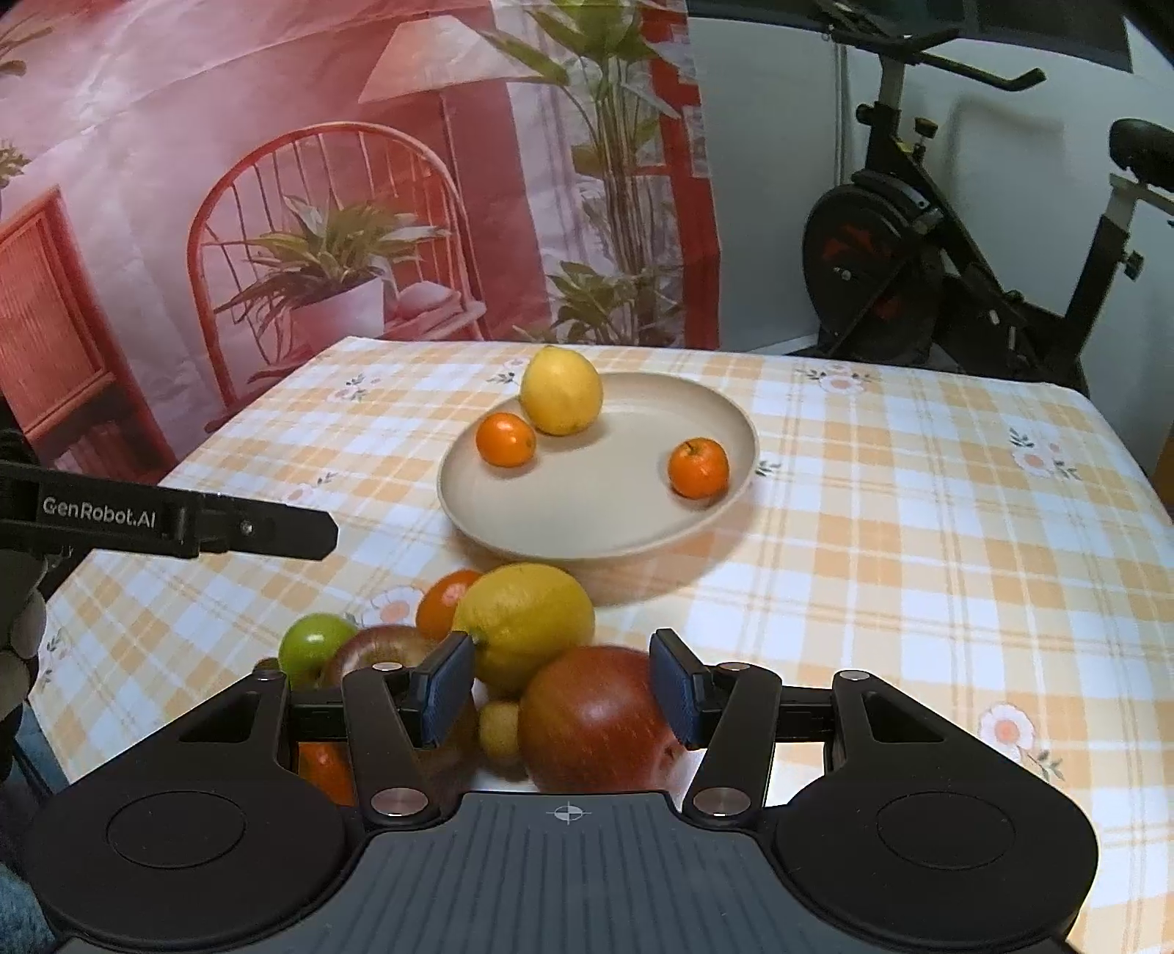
Verify: width of the lemon at (x=560, y=395) > 10 cm?
No
Depth check: which is nearer the camera, the lemon at (x=560, y=395) or the green fruit at (x=315, y=637)?
The green fruit
Of the dark apple at (x=593, y=730) and the exercise bike, which one is farther from the camera?
The exercise bike
How much distance lies between the beige plate at (x=593, y=494) and the lemon at (x=560, y=395), point to point?
Roughly 7.3 cm
